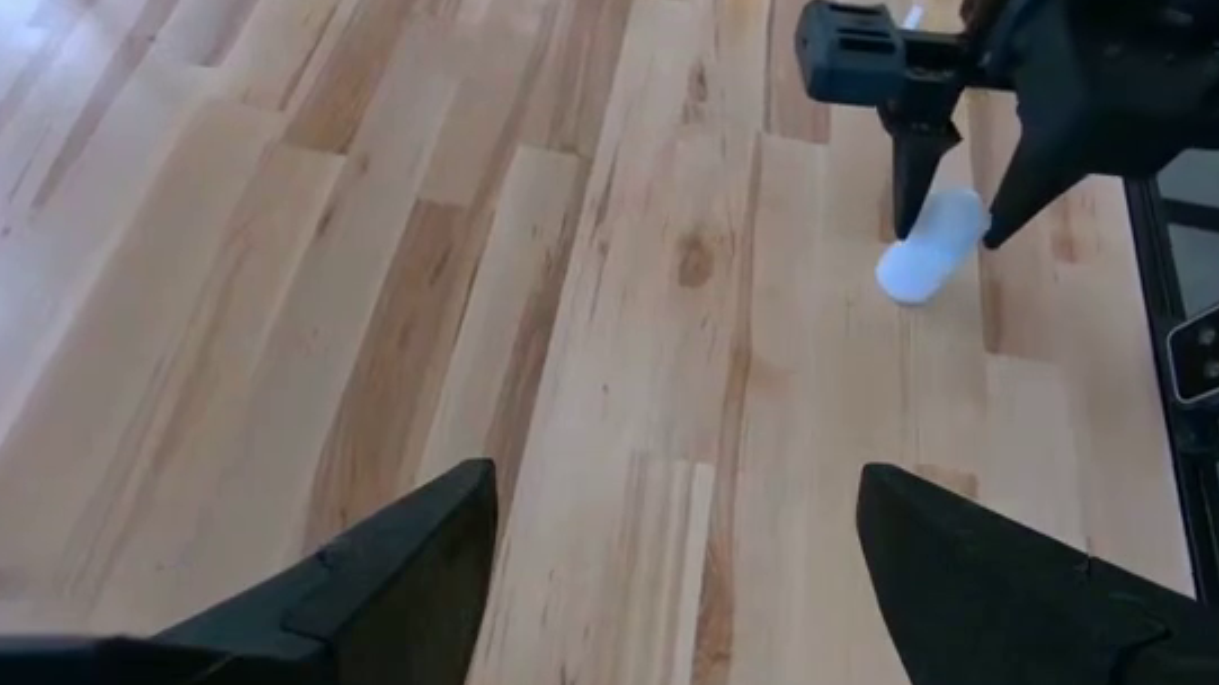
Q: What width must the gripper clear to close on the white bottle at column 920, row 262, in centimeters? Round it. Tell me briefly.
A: Approximately 3 centimeters.
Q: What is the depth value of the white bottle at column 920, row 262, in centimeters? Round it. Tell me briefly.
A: 36 centimeters from the camera.
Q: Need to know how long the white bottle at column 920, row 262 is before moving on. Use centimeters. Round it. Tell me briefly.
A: Probably 7 centimeters.
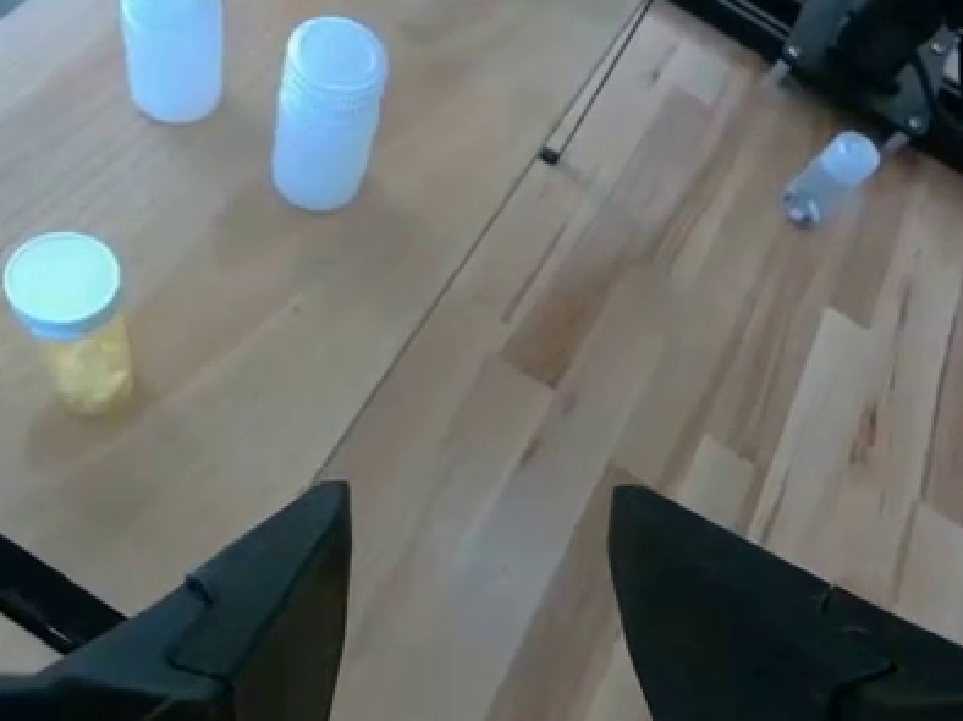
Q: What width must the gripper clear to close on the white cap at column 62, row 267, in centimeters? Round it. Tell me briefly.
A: Approximately 3 centimeters.
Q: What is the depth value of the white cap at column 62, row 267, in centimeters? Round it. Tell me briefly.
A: 19 centimeters from the camera.
